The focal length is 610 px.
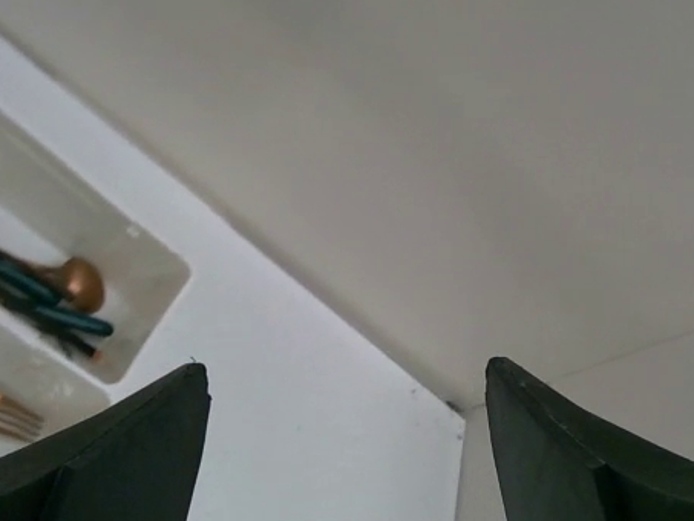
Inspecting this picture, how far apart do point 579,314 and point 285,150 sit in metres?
0.380

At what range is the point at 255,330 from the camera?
2.160 feet

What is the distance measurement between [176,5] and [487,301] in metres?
0.445

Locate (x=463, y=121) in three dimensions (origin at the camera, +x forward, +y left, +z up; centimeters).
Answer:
(56.0, -10.7, 12.7)

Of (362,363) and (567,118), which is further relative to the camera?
(362,363)

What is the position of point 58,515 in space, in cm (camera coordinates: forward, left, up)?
(7.7, 3.7, -3.3)

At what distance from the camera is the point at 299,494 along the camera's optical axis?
1.982 ft

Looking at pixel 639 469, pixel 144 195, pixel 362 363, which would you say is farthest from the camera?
pixel 362 363

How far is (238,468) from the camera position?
57.1 cm

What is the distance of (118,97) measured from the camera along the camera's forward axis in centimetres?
62.8

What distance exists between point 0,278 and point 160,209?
0.192 meters

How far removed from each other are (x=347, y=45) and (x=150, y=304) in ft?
0.922

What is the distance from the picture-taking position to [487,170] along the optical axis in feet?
1.930

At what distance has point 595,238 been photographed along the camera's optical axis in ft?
2.009

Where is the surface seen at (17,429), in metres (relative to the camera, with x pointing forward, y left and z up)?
(0.444, 0.242, -0.125)

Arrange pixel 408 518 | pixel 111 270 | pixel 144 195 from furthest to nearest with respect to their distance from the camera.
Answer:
pixel 408 518 > pixel 144 195 > pixel 111 270

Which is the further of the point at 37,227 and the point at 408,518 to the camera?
the point at 408,518

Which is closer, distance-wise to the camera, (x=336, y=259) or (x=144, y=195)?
(x=144, y=195)

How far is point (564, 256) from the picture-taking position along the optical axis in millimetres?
637

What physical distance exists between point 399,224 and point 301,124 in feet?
0.489

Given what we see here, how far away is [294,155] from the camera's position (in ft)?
2.063

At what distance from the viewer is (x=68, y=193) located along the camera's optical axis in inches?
19.70

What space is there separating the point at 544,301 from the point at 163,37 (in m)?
0.482
